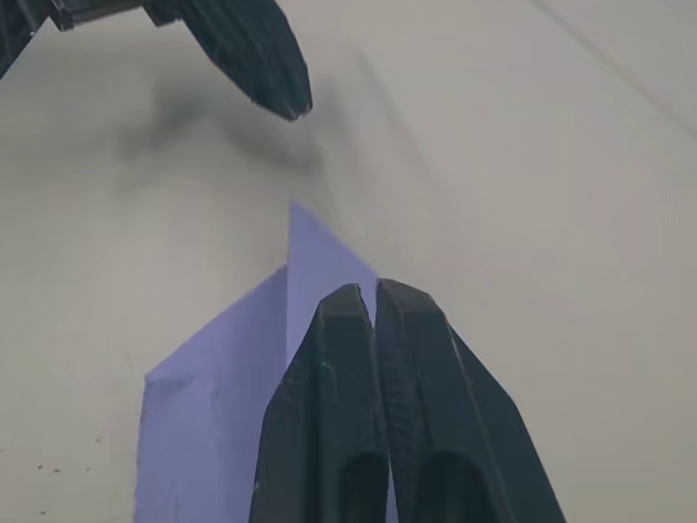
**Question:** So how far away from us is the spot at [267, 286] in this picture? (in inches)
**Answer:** 6.5 inches from the camera.

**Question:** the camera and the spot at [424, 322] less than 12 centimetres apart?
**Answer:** Yes

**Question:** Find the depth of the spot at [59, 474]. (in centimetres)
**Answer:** It's roughly 12.7 centimetres from the lens.

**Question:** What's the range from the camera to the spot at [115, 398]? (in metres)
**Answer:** 0.141 metres from the camera.

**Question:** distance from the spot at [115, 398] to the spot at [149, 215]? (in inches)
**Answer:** approx 3.2 inches

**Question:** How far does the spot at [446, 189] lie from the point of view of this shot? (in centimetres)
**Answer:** 22.3 centimetres.

